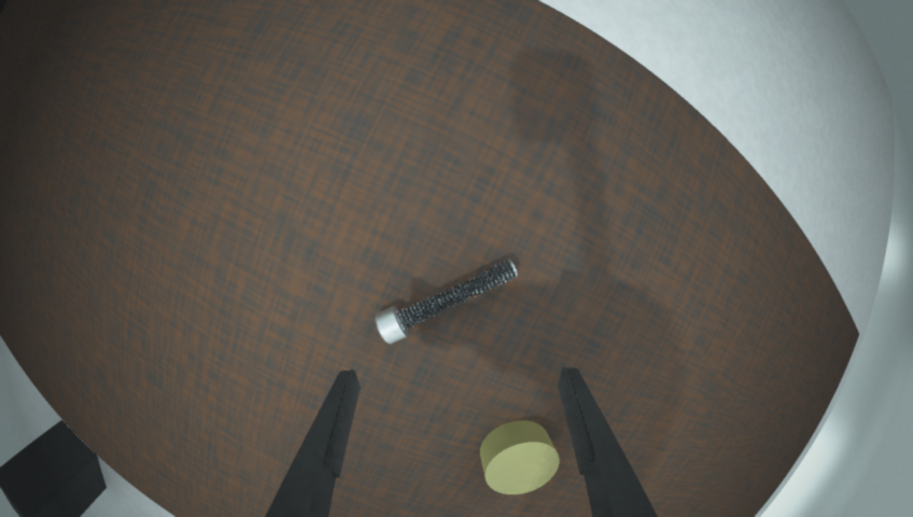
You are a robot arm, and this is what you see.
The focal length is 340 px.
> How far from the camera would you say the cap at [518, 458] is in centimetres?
18.8
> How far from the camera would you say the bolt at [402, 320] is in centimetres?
17.9
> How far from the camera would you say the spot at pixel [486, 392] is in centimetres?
20.5
